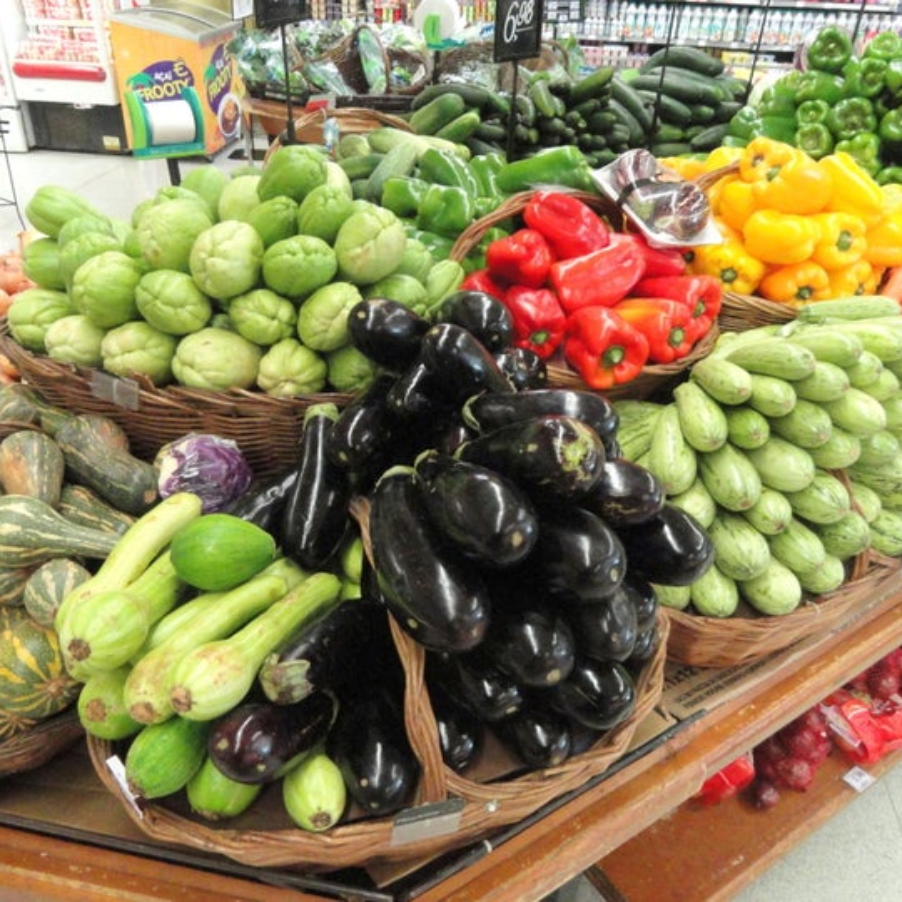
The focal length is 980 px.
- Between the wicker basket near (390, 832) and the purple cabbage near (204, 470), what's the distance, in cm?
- about 55.0 centimetres
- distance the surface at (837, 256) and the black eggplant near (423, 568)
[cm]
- about 122.2 centimetres
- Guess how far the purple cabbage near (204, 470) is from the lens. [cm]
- about 130.5 centimetres
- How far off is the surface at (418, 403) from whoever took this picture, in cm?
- about 113.9 centimetres
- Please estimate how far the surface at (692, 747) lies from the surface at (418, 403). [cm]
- about 59.2 centimetres
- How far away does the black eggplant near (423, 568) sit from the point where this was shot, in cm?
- about 90.2 centimetres
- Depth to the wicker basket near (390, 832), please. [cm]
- about 97.8 centimetres
